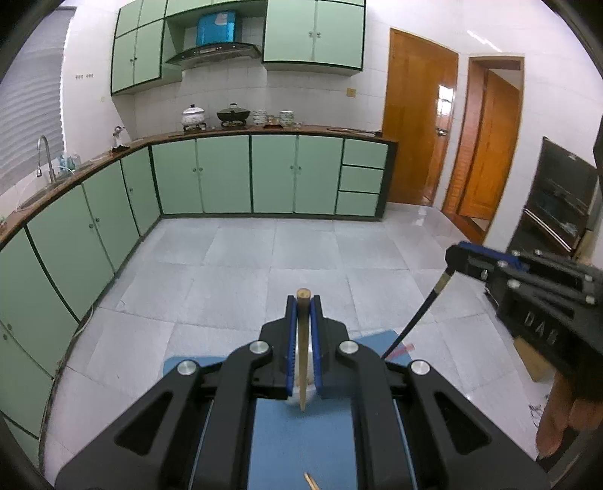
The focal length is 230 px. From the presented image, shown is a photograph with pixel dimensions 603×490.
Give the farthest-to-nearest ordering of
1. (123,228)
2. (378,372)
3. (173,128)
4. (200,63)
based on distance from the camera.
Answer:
(173,128), (200,63), (123,228), (378,372)

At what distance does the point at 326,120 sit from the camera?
6.669ft

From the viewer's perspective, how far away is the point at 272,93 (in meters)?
1.86

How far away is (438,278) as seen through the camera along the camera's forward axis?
4.887 ft

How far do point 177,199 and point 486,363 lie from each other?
2.66 meters

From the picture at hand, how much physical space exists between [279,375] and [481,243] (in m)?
2.57

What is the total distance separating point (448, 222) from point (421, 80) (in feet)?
5.38

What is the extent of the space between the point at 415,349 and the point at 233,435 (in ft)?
4.09

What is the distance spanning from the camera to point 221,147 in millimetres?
1655

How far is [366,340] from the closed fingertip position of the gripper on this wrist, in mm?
471

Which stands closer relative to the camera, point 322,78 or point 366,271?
point 366,271

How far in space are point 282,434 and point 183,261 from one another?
1.44m

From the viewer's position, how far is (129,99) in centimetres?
157.3

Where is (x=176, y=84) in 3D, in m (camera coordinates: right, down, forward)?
(-1.299, -1.675, 1.674)

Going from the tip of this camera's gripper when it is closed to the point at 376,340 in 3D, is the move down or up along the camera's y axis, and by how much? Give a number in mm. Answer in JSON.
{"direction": "down", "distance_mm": 200}

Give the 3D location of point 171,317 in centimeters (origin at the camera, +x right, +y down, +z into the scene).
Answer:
(-72.7, 38.7, 109.5)

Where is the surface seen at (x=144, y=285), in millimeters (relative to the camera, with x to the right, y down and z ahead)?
(-1046, 252, 1253)

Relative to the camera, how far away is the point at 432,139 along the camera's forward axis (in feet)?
6.97

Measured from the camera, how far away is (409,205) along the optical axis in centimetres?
256.6

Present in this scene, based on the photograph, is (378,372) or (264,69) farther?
(264,69)

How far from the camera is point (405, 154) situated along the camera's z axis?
7.346ft

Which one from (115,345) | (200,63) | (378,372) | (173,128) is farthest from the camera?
(173,128)

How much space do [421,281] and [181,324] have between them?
1.53 meters

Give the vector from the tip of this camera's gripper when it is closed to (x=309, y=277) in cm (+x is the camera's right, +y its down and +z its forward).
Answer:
(4.0, 15.7, 132.7)

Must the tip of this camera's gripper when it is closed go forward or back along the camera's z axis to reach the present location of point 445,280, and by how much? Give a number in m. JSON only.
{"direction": "forward", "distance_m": 0.035}

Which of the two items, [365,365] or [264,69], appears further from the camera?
[264,69]

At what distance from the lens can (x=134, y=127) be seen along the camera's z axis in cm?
181.8
